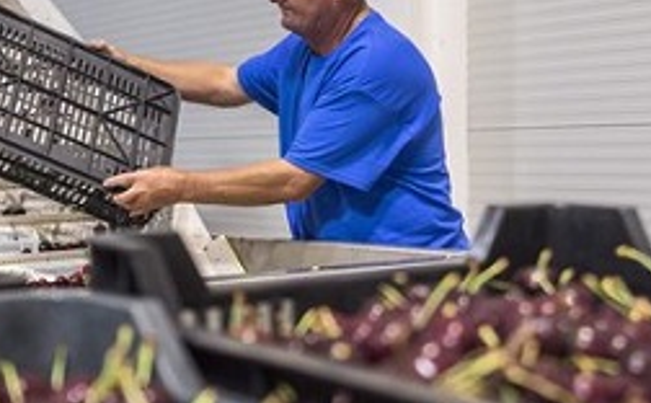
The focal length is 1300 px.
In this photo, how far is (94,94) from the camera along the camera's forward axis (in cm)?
390

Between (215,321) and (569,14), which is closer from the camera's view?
(215,321)

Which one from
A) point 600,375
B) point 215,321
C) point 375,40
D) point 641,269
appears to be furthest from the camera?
point 375,40

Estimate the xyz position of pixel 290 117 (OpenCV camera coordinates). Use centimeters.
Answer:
(-10, -24, 382)

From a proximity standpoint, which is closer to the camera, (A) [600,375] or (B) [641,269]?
(A) [600,375]

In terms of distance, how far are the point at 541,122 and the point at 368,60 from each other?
154 cm

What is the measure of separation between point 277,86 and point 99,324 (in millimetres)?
2569

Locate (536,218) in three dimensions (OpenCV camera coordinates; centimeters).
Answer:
(33, 3, 209)

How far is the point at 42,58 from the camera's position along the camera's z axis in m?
3.81

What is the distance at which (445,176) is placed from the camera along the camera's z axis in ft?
11.6

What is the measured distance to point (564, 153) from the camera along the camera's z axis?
465cm

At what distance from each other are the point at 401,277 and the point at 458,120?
10.00ft

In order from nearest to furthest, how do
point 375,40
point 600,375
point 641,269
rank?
point 600,375, point 641,269, point 375,40

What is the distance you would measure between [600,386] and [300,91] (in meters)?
2.55

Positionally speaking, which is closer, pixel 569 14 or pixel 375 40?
pixel 375 40

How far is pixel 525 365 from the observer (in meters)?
1.36

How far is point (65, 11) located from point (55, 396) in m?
6.84

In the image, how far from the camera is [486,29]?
16.2 feet

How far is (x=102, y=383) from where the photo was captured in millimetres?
1266

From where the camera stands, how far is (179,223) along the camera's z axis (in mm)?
4420

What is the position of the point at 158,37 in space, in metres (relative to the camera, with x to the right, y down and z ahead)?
(-0.88, -0.86, 6.85)

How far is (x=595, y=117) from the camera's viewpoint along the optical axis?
4.53 metres

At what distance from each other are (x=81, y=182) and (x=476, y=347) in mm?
2406
